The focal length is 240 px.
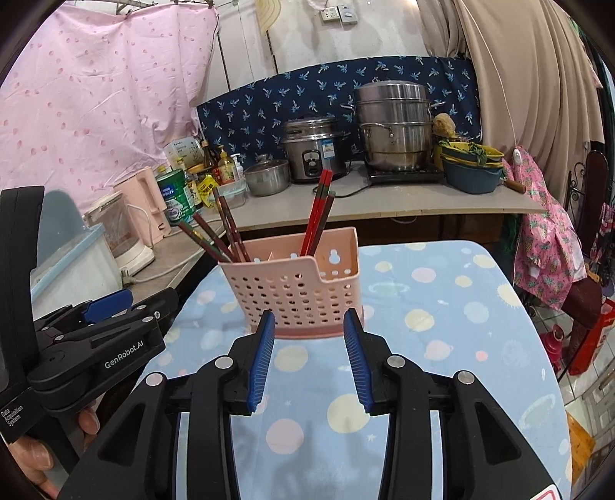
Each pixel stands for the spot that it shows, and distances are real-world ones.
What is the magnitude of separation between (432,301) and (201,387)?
1.256 ft

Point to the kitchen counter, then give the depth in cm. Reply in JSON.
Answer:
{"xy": [384, 200], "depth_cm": 67.4}

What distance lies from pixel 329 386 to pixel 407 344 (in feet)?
0.408

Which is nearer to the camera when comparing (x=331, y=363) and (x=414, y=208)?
(x=331, y=363)

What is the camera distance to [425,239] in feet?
2.474

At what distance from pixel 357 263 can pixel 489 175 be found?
2.057 feet

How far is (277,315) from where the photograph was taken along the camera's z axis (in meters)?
0.341

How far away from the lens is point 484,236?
705 millimetres

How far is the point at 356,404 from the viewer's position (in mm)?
248

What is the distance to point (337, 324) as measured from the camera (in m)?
0.341

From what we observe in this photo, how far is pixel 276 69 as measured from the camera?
3.118 ft

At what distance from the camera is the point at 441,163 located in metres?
0.771

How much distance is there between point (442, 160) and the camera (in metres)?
0.696

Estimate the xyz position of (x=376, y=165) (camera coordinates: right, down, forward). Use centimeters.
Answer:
(24.2, -33.8, 79.5)

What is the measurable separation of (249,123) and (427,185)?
0.910 meters

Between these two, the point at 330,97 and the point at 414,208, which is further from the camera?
the point at 330,97

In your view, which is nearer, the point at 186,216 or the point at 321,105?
the point at 186,216

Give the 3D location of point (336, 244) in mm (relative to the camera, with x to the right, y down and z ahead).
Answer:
(38, -20, 335)
